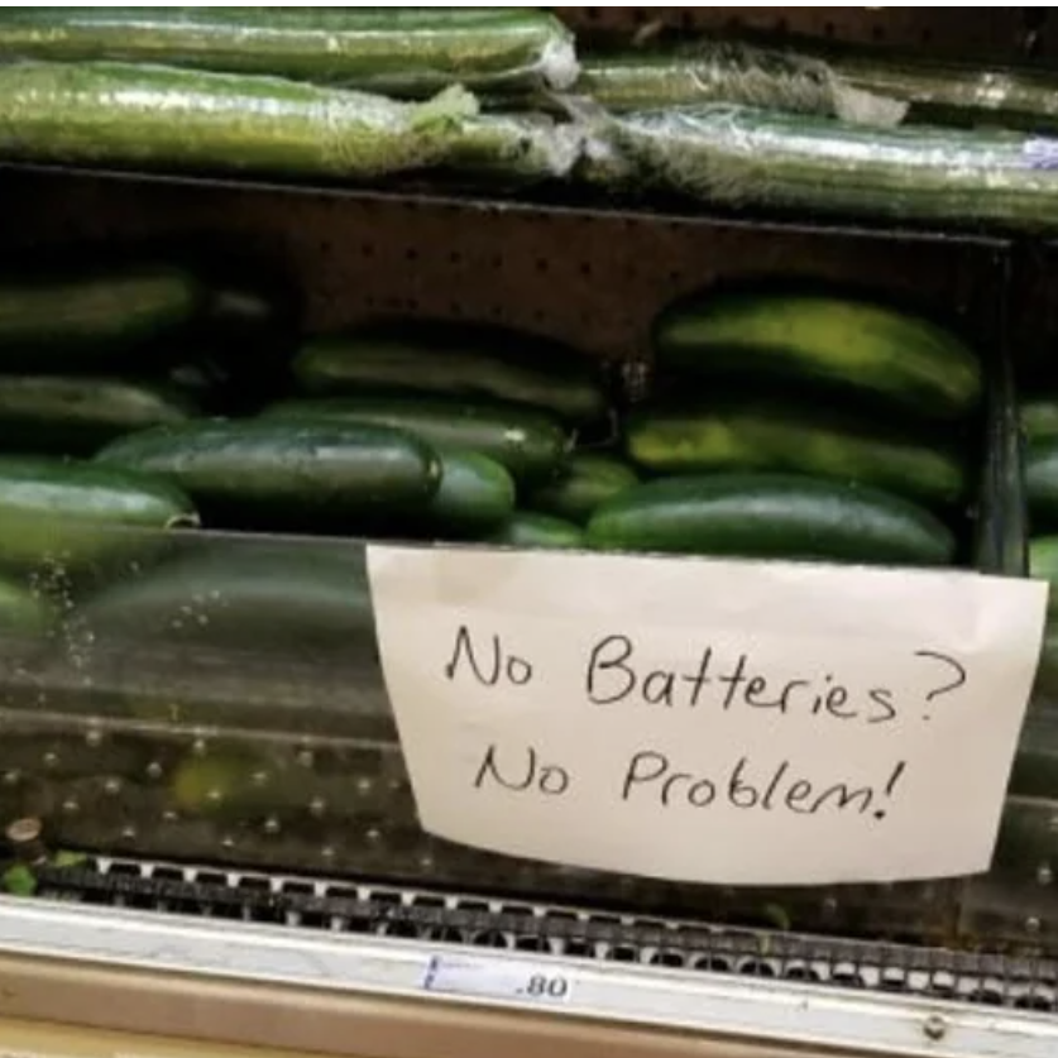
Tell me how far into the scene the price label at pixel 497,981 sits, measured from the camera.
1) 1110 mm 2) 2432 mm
1) 1110 mm
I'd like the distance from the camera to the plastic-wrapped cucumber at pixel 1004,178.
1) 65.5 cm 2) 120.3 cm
2) 120.3 cm
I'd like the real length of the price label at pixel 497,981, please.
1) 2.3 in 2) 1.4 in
1) 2.3 in
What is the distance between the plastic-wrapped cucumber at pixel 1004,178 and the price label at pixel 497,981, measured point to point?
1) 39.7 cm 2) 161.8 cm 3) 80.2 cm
1) 39.7 cm
